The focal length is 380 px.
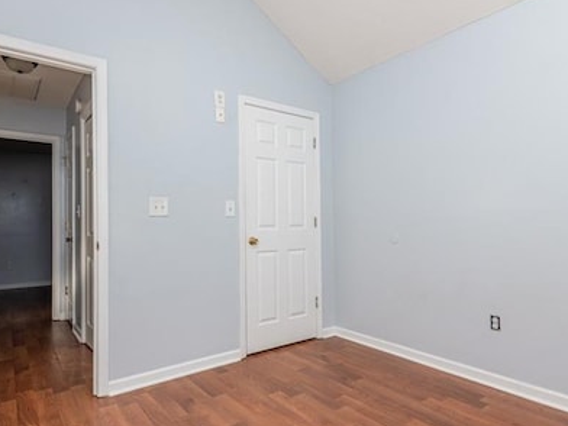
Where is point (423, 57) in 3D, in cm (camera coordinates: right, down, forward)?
(102, -113, 291)

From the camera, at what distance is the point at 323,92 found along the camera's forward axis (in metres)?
3.59

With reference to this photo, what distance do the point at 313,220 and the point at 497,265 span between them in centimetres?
151

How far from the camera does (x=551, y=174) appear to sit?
2246 mm

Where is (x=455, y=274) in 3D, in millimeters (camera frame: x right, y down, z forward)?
(1177, 432, 2660)

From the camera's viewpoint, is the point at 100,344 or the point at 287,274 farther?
the point at 287,274

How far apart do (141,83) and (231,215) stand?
3.52 ft

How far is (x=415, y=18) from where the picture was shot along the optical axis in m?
2.75

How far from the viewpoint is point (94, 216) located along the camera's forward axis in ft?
7.57

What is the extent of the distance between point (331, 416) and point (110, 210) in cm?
175

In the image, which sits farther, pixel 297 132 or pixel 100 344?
pixel 297 132

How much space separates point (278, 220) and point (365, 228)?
2.47 feet

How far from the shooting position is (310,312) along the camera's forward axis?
338 centimetres

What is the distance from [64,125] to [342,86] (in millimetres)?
3096

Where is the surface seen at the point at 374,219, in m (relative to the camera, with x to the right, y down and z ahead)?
(0.75, 0.06, 3.23)

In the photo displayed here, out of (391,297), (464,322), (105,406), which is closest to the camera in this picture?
(105,406)

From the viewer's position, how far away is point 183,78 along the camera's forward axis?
8.77 ft

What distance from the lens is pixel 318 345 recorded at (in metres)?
3.22

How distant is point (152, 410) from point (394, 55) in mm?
3008

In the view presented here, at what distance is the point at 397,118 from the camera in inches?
121

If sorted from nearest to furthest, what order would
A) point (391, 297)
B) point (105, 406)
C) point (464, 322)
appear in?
1. point (105, 406)
2. point (464, 322)
3. point (391, 297)

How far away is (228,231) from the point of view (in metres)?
2.85

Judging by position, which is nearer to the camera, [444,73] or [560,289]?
[560,289]
